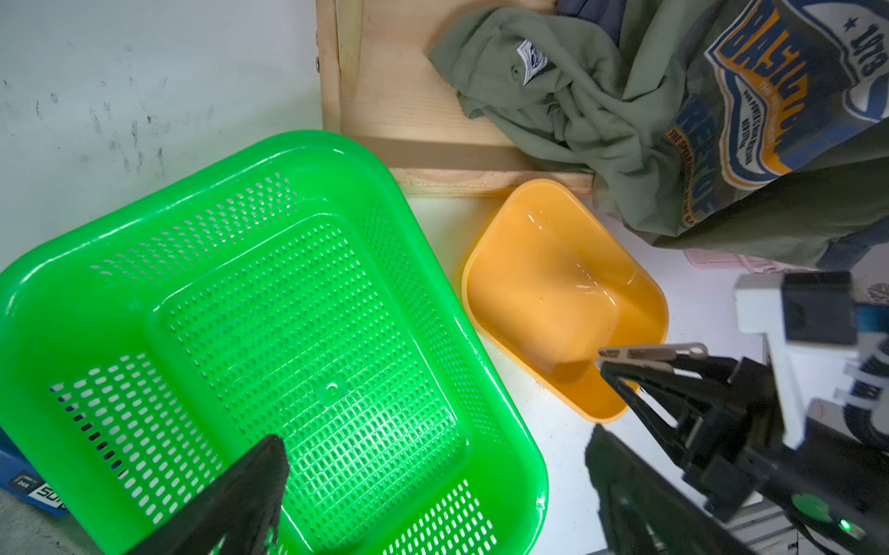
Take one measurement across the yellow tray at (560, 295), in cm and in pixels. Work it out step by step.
Physical size ≈ 16.9 cm
Opposite edges: (517, 363), (618, 244)
Size in the image = √((618 − 517)² + (363 − 244)²) = 156 px
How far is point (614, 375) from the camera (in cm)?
26.6
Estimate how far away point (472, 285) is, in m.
0.354
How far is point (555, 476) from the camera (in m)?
0.394
